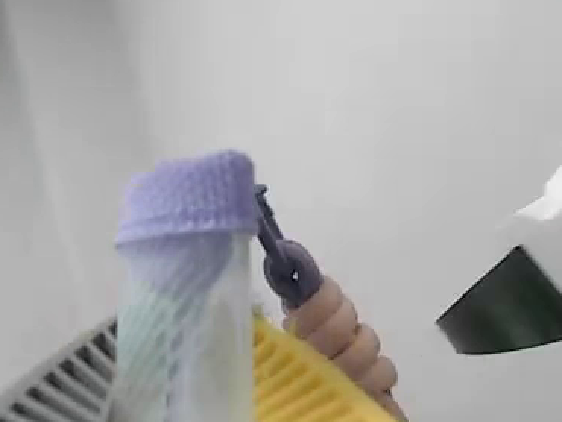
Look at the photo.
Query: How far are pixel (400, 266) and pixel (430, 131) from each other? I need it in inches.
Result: 9.9 in
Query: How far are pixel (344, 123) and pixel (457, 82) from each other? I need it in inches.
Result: 11.1 in
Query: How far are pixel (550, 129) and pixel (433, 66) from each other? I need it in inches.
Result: 8.1 in
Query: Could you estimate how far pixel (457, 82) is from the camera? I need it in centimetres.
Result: 97.3 cm
